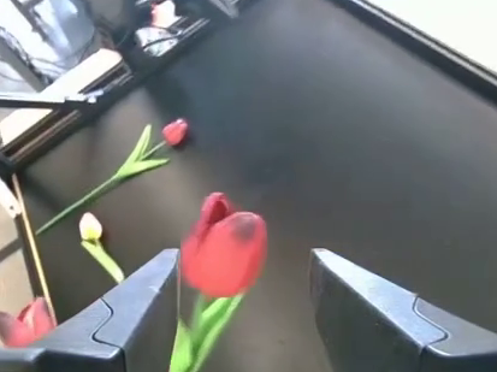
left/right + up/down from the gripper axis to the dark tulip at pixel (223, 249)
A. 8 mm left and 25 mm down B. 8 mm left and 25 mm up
A. 8 mm left and 25 mm down
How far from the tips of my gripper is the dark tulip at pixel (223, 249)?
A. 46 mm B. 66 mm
B. 66 mm
